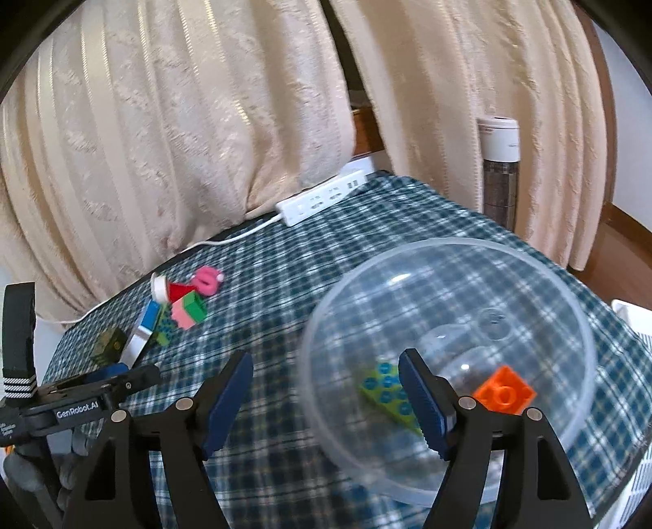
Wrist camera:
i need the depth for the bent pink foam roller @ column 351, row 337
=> No bent pink foam roller in view, so I can't say.
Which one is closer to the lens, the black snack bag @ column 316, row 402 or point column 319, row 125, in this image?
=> I can't see the black snack bag here.
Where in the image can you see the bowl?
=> column 407, row 285
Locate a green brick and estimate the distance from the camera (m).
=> column 383, row 387, 0.151 metres
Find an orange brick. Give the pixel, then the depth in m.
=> column 505, row 391, 0.110 metres
